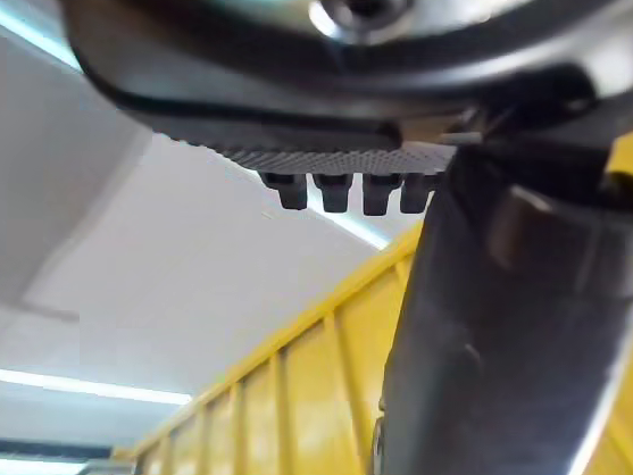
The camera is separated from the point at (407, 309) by 2.8 in.
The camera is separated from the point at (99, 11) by 1.9 in.
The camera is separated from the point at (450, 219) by 2.3 in.
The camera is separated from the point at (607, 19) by 1.6 in.
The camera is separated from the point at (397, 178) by 3.7 in.
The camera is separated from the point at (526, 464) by 2.2 in.
